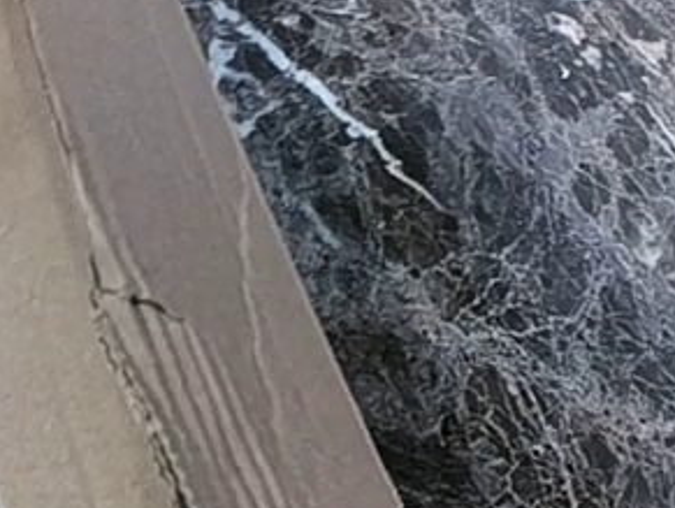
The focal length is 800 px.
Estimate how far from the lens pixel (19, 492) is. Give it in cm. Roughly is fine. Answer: 10
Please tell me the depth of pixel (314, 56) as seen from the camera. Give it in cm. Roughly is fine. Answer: 26
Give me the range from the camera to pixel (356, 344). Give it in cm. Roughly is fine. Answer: 22
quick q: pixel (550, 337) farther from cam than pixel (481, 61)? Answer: no
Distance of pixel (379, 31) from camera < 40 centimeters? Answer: yes
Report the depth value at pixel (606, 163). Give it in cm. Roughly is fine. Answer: 26
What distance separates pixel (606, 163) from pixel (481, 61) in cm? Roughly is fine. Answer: 6
